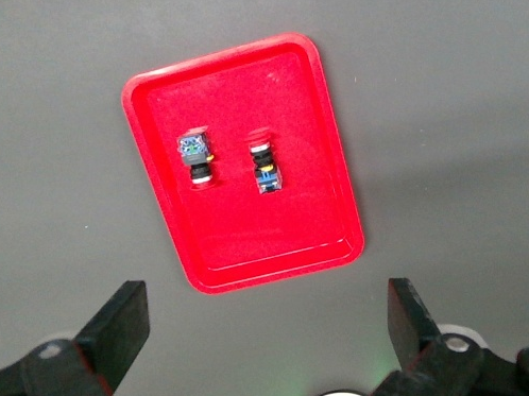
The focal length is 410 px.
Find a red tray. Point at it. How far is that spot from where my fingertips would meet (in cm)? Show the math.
Where the fingertips would meet: at (269, 306), depth ≈ 16.4 cm
Red tray: at (239, 237), depth ≈ 61.9 cm
Ahead = object depth − fingertip depth = 61.9 − 16.4 = 45.5 cm
Right of the fingertips ≈ -7.4 cm
Down from the fingertips ≈ 6.7 cm
Total distance = √(ahead² + right² + down²) = √(45.5² + (-7.4)² + 6.7²) = 46.6 cm
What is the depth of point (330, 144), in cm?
55.9
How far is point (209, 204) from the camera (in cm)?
60.7
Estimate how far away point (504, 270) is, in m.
0.626
